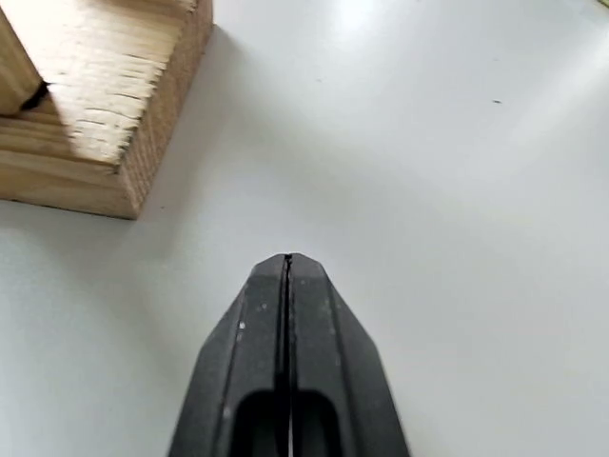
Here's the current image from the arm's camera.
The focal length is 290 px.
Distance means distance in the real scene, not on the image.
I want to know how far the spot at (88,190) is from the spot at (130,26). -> 8.2 cm
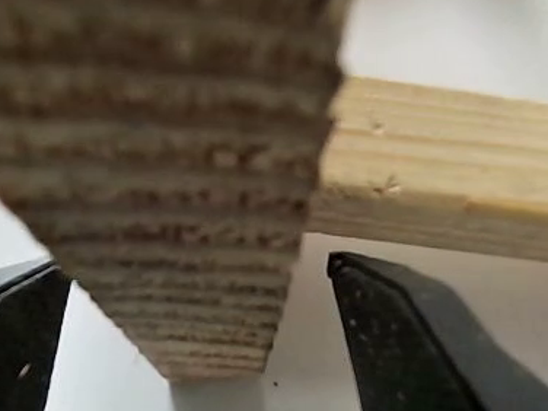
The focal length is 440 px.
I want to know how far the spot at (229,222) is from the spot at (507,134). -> 7.9 cm
